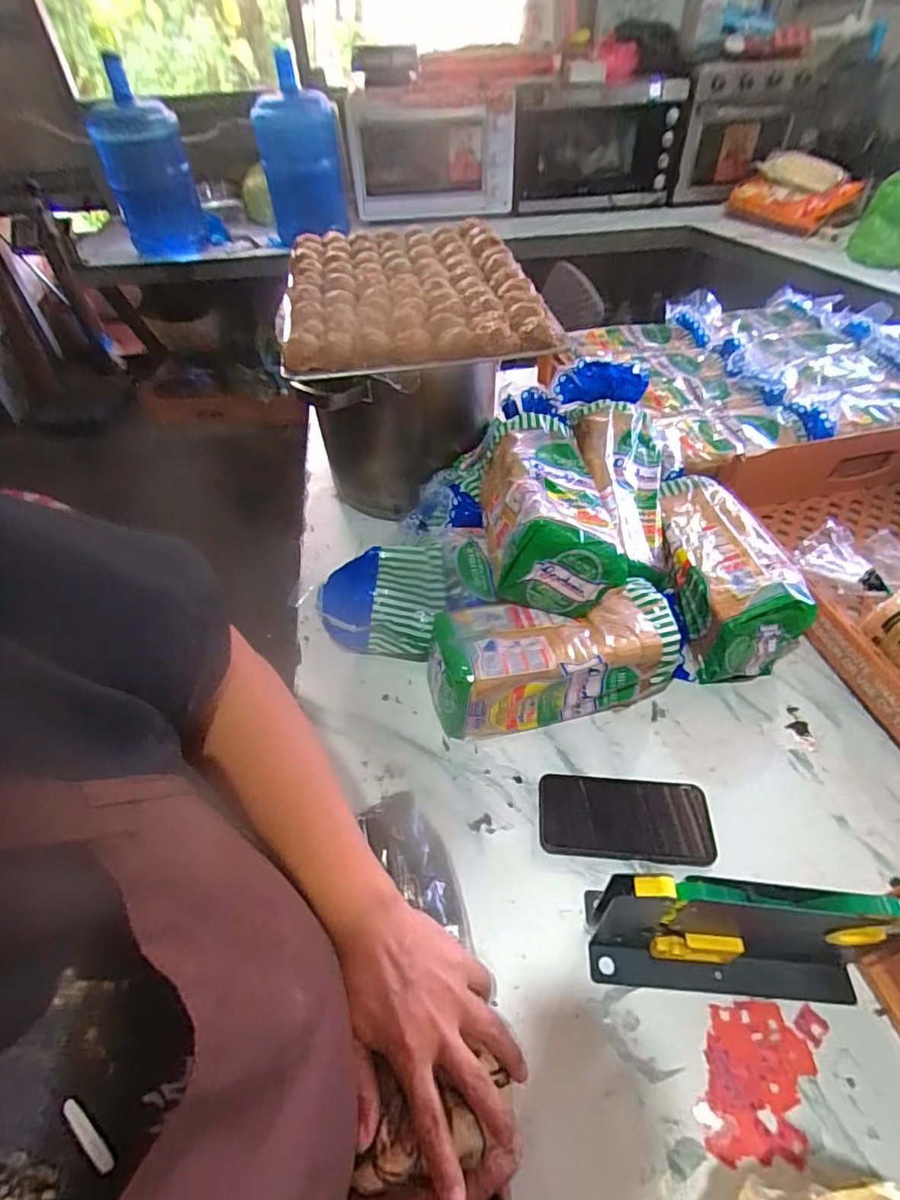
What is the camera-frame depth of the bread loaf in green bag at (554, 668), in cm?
64.8
